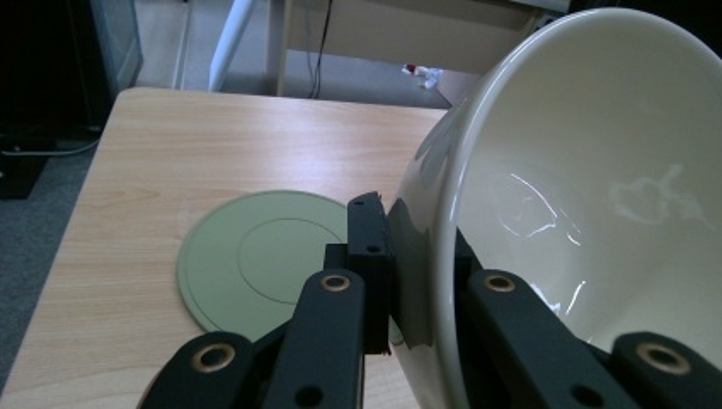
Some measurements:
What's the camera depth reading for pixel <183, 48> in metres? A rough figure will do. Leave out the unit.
2.08
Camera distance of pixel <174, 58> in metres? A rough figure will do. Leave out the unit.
1.96
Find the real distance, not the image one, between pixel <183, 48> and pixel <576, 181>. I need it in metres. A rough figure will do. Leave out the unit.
2.38
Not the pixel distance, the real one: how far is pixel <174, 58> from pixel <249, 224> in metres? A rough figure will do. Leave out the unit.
2.05
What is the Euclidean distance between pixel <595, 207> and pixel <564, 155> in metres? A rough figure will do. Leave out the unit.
0.03
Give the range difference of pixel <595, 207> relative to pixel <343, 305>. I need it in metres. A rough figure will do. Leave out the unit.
0.10
